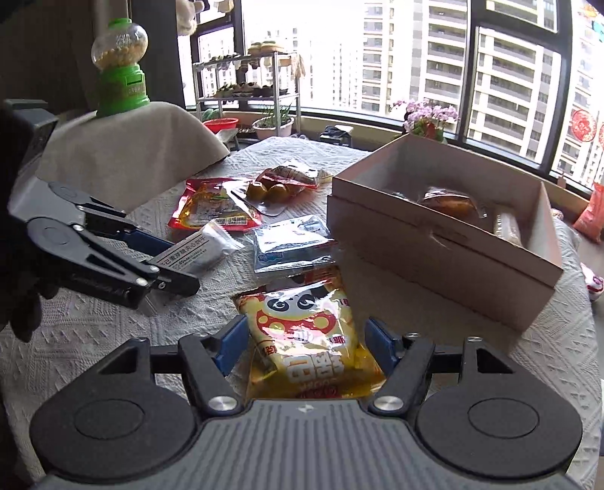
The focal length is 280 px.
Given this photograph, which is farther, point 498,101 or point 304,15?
point 304,15

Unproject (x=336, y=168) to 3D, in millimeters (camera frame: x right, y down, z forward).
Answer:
(45, -130, 408)

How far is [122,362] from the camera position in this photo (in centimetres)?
6.7

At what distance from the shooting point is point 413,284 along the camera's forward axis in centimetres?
22.4

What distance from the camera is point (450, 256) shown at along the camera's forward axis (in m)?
0.191

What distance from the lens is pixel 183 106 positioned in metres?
0.869

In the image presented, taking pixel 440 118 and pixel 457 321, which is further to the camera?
pixel 440 118

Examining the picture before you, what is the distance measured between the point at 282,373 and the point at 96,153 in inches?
12.67

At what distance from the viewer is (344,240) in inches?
10.01

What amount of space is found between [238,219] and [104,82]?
0.960 feet

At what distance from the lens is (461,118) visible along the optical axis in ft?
5.214

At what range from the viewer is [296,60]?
1798 millimetres

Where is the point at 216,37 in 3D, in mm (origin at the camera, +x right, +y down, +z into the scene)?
(-902, -2183, 2103)

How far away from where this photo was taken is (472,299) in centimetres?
19.6

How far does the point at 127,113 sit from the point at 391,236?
14.03 inches

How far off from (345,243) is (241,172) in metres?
0.228

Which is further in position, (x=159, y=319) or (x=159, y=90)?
(x=159, y=90)

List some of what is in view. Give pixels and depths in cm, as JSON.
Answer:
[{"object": "yellow panda snack bag", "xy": [306, 339], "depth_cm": 14.2}, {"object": "green candy dispenser", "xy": [121, 68], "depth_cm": 25.9}]
